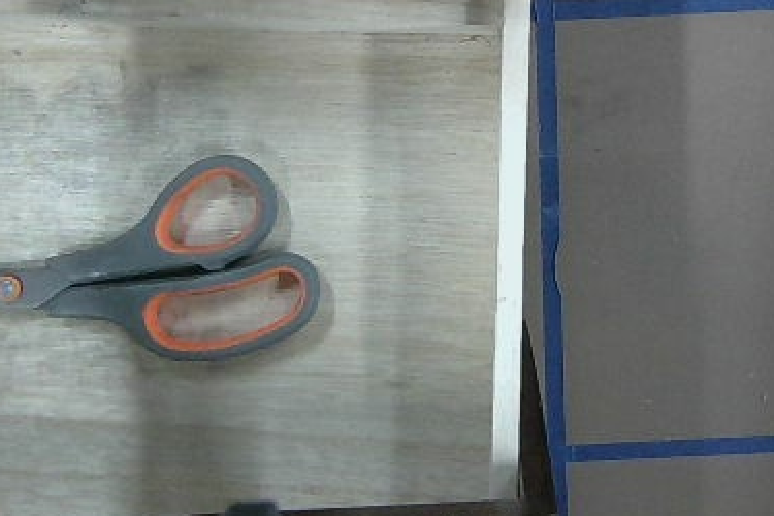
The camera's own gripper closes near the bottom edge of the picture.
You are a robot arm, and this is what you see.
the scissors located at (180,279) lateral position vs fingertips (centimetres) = 13.5 to the left
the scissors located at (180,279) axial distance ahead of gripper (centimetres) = 20.9
